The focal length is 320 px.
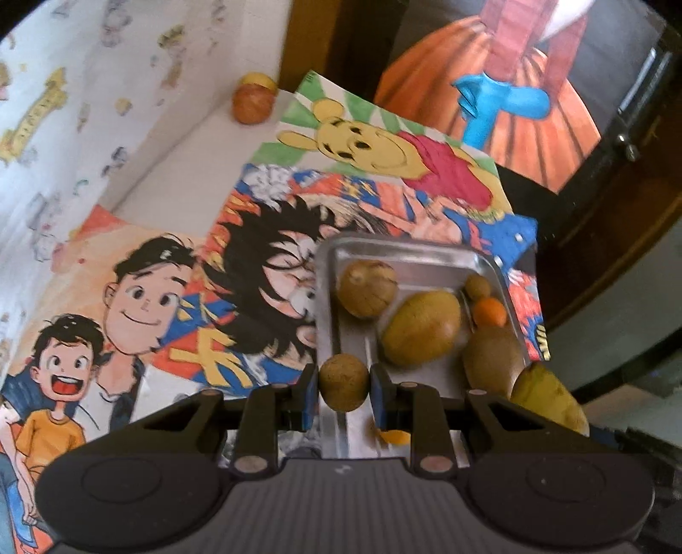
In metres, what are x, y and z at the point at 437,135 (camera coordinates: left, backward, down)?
(-0.165, -0.489, -0.282)

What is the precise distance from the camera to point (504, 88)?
54.3 cm

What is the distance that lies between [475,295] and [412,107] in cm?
57.1

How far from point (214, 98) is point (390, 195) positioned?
1.008 feet

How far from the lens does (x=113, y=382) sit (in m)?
0.18

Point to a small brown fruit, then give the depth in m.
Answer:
[343, 382], 0.135 m

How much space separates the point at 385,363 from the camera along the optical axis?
247 millimetres

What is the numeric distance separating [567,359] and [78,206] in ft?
3.41

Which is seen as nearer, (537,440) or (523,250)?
(537,440)

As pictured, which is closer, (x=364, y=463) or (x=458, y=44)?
(x=364, y=463)

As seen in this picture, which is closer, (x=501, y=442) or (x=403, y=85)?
(x=501, y=442)

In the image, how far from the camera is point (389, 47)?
52.8cm

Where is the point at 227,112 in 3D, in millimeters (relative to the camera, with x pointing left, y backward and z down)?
(177, -398, -279)

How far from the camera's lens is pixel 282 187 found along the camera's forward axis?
33.1 centimetres

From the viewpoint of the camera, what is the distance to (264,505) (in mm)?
47

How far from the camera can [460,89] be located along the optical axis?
1.893 ft

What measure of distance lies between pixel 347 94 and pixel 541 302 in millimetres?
875

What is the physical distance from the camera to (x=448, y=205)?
34.5 centimetres
